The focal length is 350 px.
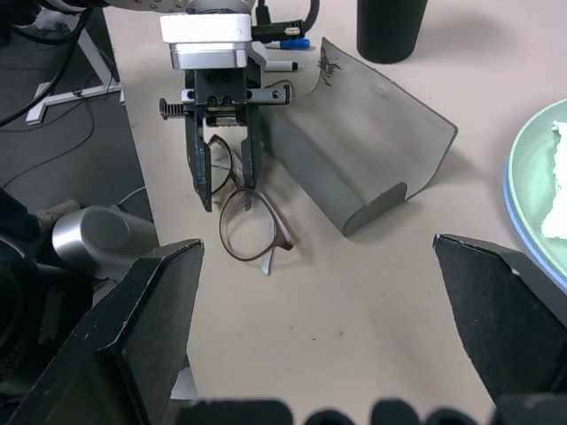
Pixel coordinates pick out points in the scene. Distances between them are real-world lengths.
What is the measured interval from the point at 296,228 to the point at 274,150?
70mm

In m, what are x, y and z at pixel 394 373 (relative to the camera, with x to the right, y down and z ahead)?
(0.066, 0.091, 0.198)

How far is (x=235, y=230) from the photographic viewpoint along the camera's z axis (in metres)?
0.263

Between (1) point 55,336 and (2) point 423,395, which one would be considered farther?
(1) point 55,336

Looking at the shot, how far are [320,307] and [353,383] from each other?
0.157 feet

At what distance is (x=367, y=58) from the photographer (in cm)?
34.8

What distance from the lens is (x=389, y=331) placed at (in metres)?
0.211

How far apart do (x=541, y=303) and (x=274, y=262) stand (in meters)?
0.190

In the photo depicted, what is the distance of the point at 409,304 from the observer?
218 mm

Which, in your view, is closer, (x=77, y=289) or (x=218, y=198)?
(x=218, y=198)

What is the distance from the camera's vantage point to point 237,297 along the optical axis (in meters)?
0.235

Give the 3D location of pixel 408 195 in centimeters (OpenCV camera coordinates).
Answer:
(9.5, -1.4, 25.6)

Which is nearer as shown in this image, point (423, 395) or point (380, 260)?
point (423, 395)

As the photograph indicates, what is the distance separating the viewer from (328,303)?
0.739 feet

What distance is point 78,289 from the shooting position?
1.181ft

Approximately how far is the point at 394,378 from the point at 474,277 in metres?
0.139

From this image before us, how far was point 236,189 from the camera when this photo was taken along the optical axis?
28.3cm
